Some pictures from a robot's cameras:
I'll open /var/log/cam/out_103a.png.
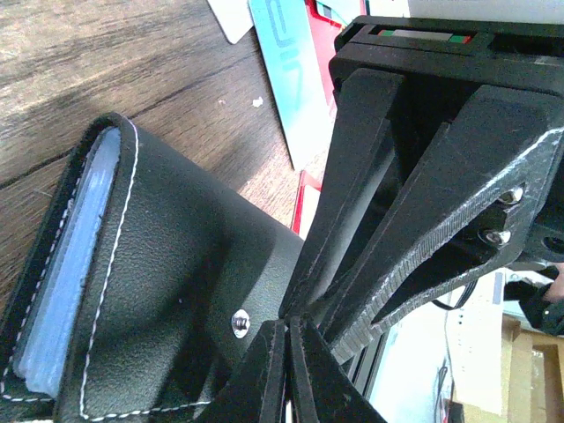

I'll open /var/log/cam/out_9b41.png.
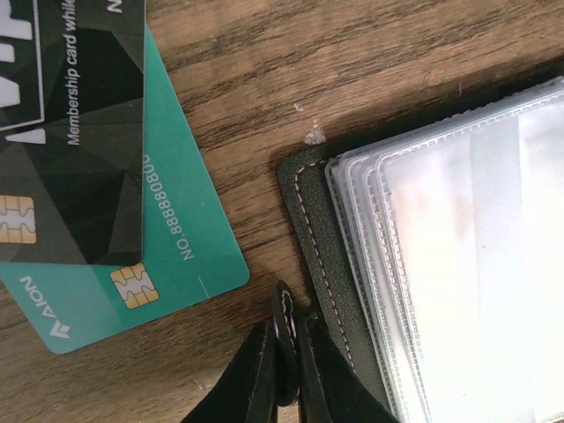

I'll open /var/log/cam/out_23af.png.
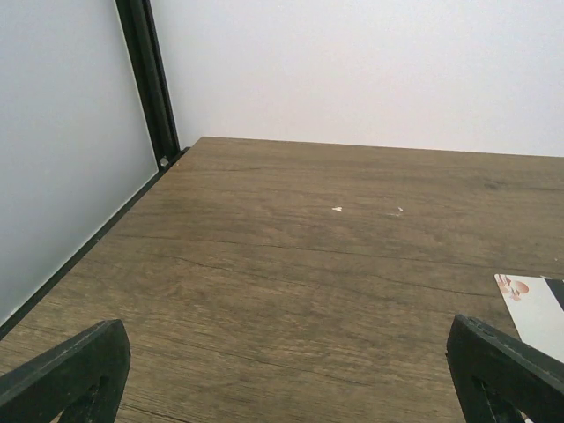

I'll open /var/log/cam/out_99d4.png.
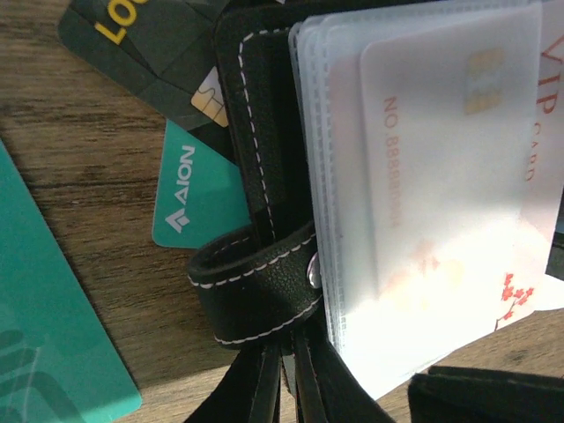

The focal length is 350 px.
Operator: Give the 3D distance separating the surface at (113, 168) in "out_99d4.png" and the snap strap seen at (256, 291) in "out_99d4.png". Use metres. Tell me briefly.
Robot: Best guess: 0.036m.
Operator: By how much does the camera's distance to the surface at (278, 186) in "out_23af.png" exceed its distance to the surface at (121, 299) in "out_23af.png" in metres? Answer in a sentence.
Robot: It's 0.133m deeper.
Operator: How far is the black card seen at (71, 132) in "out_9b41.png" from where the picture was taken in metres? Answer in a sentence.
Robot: That's 0.074m.
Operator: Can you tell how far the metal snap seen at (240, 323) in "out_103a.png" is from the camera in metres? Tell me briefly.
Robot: 0.110m, roughly.
